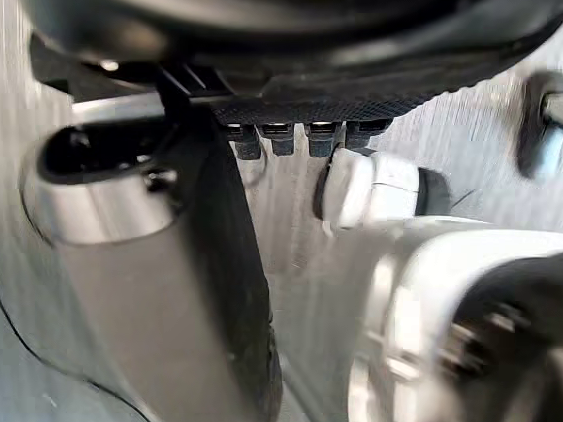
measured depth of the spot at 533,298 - 9 centimeters.
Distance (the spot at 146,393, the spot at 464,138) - 65 centimeters.
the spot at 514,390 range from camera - 8 centimeters.
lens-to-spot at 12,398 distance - 91 centimeters.
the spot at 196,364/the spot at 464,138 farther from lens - The spot at 464,138.
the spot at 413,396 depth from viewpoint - 12 centimeters.
